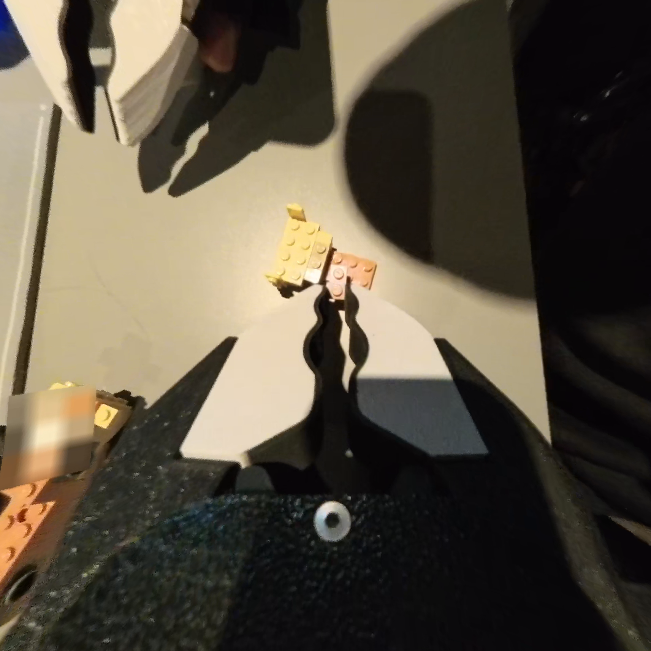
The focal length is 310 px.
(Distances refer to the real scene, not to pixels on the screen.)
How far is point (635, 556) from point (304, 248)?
1.341ft

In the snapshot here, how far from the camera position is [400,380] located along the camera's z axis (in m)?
0.080

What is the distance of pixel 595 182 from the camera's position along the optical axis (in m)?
0.159

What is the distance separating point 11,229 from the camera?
0.175 meters

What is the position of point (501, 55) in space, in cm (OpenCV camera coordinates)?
(10.1, -15.6, 16.5)

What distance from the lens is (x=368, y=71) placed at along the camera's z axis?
171mm

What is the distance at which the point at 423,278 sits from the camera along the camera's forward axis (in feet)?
0.513

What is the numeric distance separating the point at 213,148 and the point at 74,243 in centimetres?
9.4

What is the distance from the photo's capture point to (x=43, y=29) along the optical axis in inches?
4.43

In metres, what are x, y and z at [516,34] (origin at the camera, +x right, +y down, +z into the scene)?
(0.126, -0.191, 0.188)

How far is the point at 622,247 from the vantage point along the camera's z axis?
0.151 m

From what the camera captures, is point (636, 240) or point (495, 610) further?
point (636, 240)

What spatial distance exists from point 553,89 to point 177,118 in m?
0.223

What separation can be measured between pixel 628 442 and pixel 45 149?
0.411 meters

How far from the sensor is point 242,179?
0.171 meters

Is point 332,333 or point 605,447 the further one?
point 605,447

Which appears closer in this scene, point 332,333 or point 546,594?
point 546,594

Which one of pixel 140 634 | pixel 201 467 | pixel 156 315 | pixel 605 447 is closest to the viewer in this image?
pixel 140 634

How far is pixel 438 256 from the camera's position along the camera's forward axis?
0.157 metres

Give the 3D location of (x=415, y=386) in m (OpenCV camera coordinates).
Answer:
(0.023, 0.015, 0.078)

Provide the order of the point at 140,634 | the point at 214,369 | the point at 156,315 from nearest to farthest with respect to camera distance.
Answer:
the point at 140,634 < the point at 214,369 < the point at 156,315

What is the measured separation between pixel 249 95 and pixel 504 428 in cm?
20.9

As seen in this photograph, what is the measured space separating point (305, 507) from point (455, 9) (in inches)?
10.25
